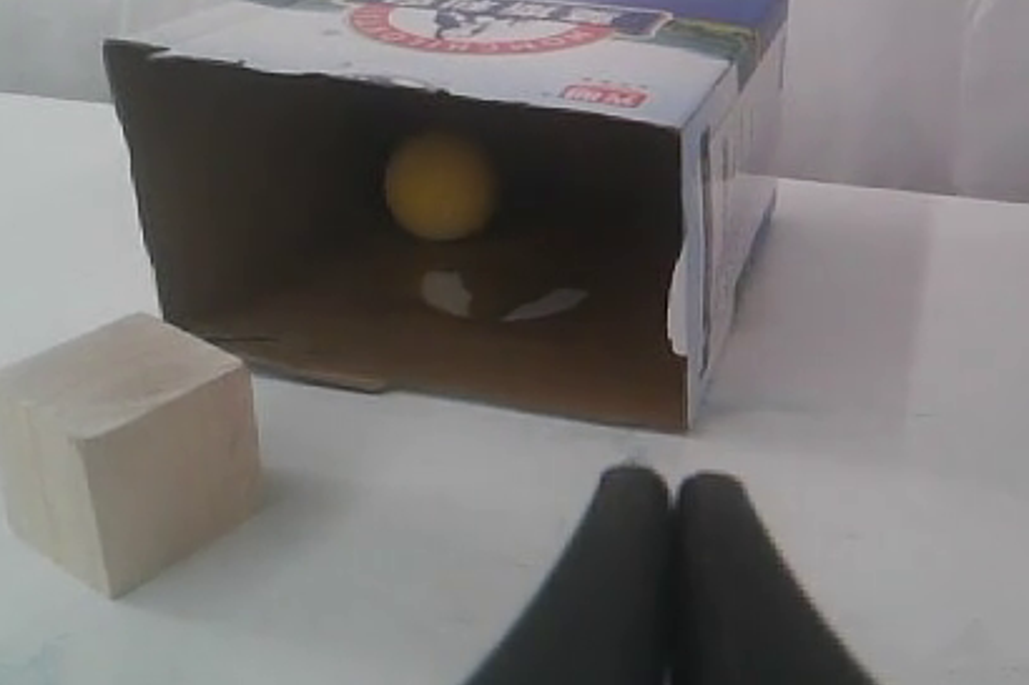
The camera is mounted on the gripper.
How wide must the gripper open to fit around the pale wooden cube? Approximately 3.5 in
Which is the closer of the two, the yellow tennis ball or the pale wooden cube? The pale wooden cube
How far away from the viewer does the open cardboard box sit? Approximately 22.0 in
